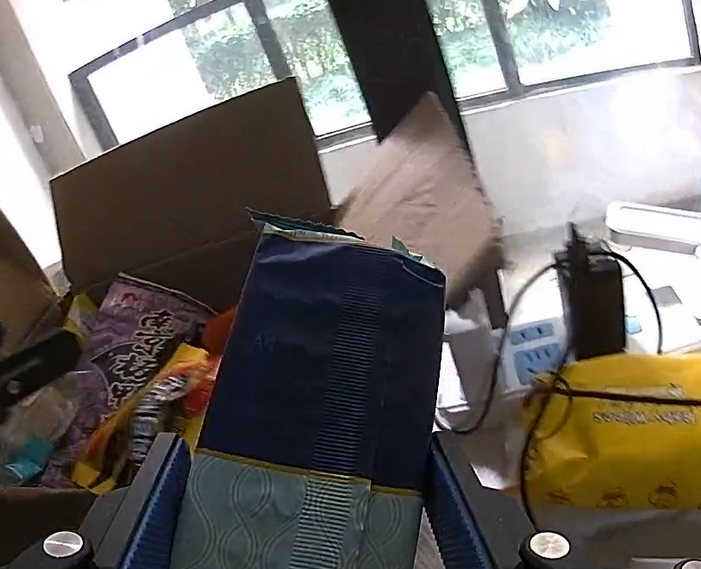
**Measure how much further back point (535, 4) is relative to point (8, 522).**
1.327 m

**How far into the scene is point (643, 319), counting from the camera?**
0.308 m

**Say the depth of point (276, 380).**
0.115 m

